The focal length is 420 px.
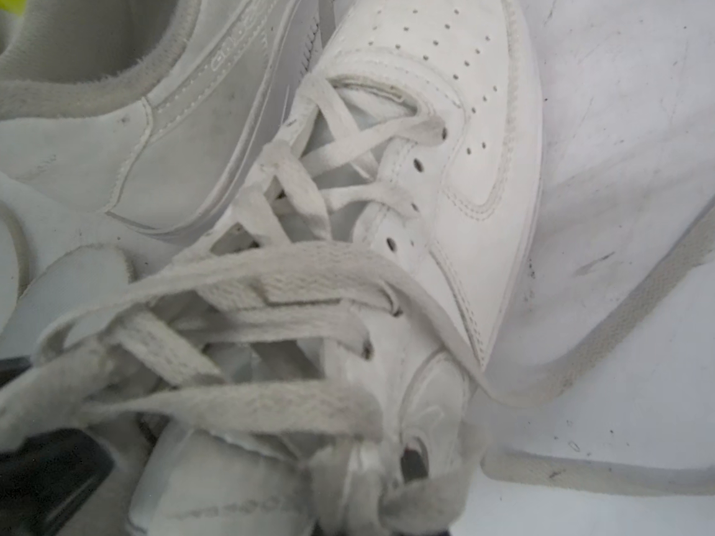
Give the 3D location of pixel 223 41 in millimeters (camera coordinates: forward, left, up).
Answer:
(143, 46, 74)

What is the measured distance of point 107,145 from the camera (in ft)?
0.433

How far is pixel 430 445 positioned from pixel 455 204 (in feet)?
0.210

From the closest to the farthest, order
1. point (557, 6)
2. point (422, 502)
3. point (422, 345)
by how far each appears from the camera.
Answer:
1. point (422, 502)
2. point (422, 345)
3. point (557, 6)

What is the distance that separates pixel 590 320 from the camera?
0.519 ft

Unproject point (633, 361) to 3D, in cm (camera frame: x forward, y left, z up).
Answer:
(15.2, -10.3, -3.2)

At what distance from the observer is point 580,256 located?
0.163 meters

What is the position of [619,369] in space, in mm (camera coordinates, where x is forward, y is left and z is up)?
(153, -98, -35)

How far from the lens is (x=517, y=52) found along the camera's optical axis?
0.151 metres

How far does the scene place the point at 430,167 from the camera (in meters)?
0.124

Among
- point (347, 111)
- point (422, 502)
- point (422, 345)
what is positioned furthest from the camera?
point (347, 111)

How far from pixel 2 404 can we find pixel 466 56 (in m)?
0.155

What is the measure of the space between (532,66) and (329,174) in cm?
9.9

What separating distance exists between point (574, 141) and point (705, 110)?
0.164 ft

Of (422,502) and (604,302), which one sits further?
(604,302)

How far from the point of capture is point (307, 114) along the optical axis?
0.124 m

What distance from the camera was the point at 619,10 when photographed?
0.568ft

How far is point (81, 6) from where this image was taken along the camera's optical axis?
161 mm

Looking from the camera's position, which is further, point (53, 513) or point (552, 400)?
point (552, 400)

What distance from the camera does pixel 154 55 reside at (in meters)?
0.132

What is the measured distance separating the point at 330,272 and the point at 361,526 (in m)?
0.045

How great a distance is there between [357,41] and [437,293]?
0.085 metres

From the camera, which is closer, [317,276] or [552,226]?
[317,276]
